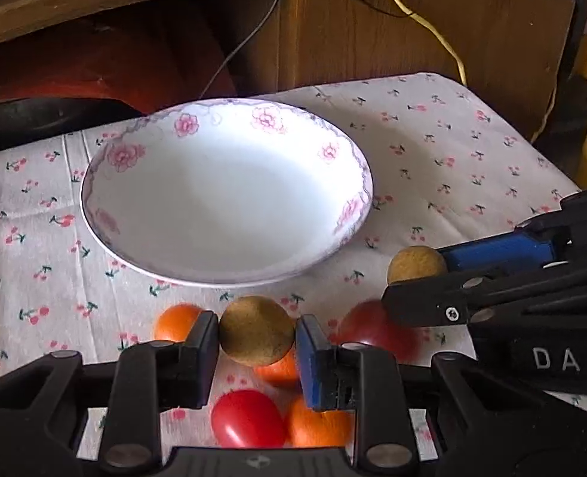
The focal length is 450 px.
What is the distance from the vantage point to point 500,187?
12.73 inches

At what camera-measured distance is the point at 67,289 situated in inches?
9.36

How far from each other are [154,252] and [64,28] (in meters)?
0.288

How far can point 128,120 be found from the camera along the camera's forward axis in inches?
13.71

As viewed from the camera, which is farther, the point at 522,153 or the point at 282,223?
the point at 522,153

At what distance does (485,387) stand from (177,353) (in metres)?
0.074

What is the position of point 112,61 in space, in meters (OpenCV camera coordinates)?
(-0.160, -0.159, 0.352)

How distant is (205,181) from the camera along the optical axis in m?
0.305

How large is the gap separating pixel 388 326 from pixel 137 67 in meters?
0.322

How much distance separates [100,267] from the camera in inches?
9.93

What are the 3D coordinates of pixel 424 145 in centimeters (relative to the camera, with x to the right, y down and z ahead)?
(11.1, -7.7, 35.9)

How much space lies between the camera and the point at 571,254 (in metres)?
0.152

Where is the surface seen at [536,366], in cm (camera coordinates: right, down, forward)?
(5.6, 2.9, 8.7)

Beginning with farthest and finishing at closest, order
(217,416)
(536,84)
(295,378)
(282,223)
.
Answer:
(536,84), (282,223), (295,378), (217,416)

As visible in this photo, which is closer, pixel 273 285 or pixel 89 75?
pixel 273 285

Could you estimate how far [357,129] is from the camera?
0.366 m

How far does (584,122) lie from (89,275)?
856 millimetres

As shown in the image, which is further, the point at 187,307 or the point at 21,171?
the point at 21,171

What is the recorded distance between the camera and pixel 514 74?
50.4cm

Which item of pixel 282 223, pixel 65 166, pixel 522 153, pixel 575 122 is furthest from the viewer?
pixel 575 122

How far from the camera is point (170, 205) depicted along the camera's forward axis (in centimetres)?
28.6

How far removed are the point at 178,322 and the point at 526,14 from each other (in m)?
0.529

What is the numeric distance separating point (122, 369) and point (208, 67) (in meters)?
0.441
